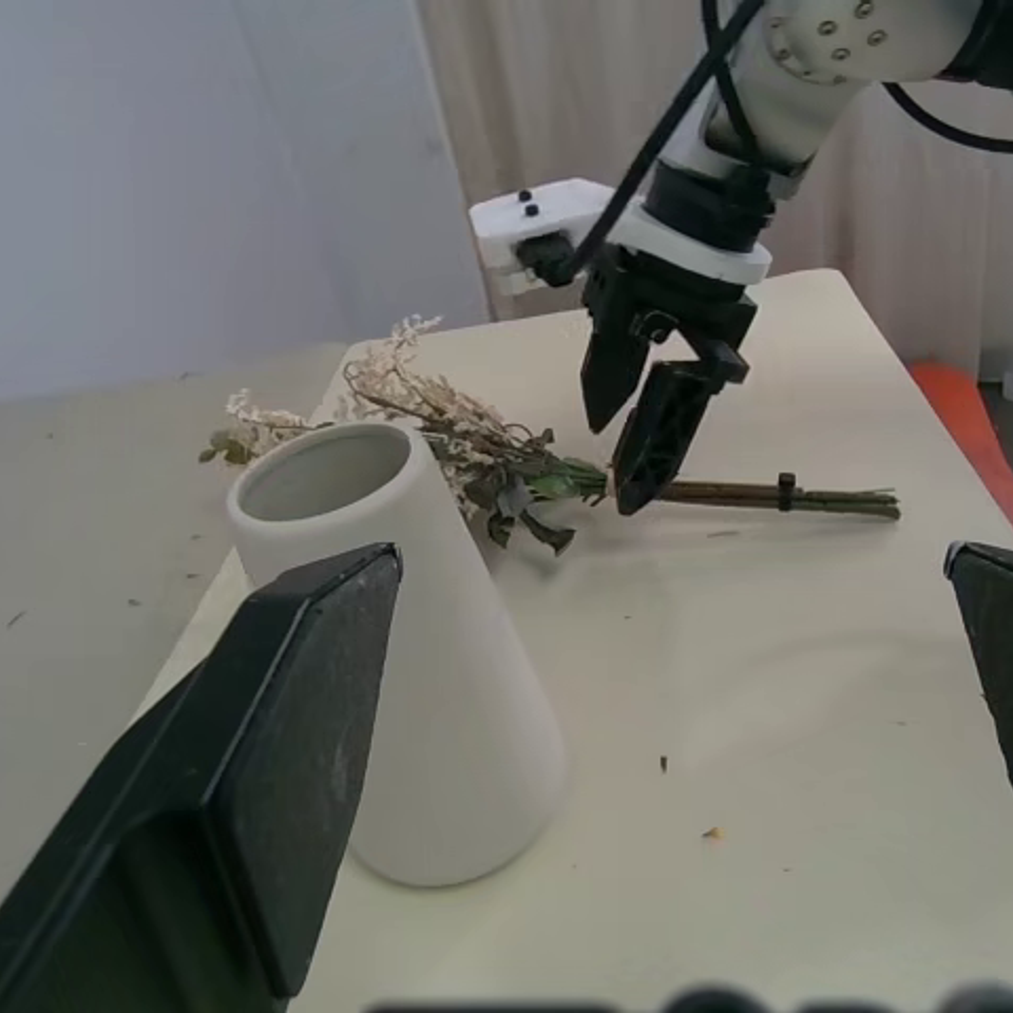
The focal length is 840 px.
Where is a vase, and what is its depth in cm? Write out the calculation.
Pixel: (463, 781)
Edge pixels: (319, 432), (486, 871)
Apparent size = sqrt((486 - 319)^2 + (871 - 432)^2) = 470 px
Physical size: about 15.0 cm
Depth = focal length * physical size / apparent size = 840 * 15.0 / 470 = 26.8 cm
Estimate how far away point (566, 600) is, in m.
0.380
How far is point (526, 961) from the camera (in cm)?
24.7
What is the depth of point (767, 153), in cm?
32.1
